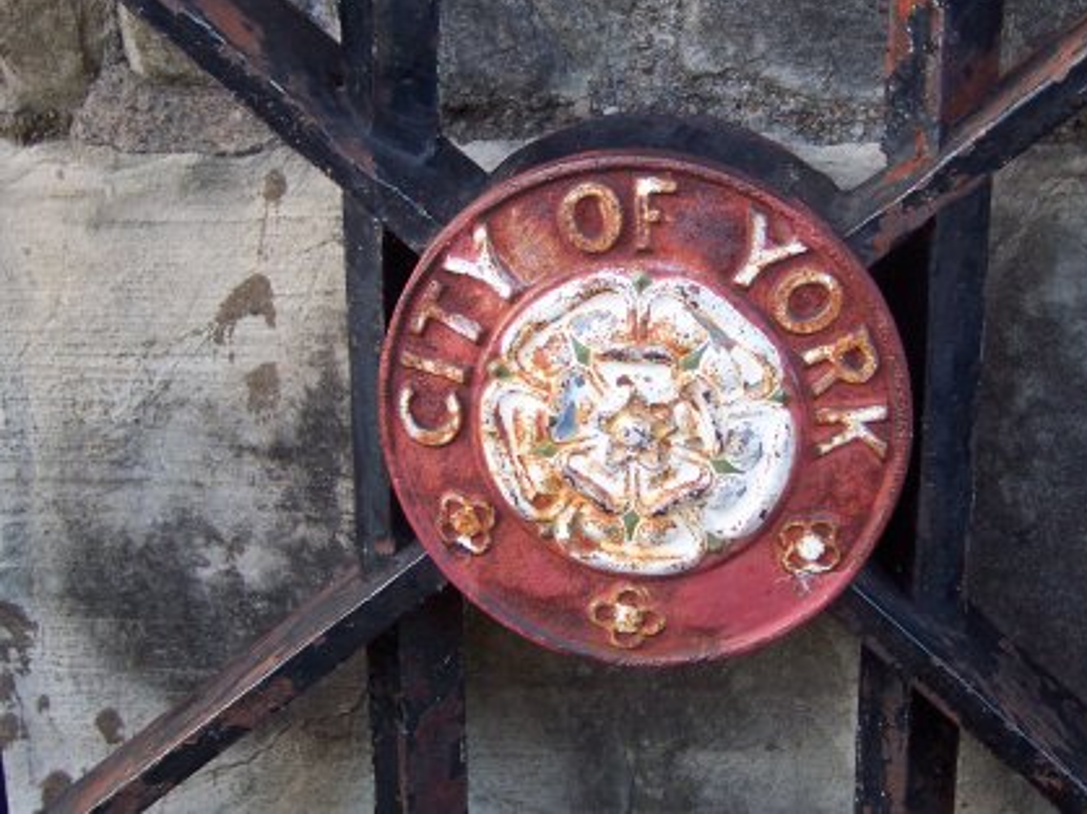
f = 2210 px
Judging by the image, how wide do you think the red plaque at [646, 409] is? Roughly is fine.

Close to 250 mm.

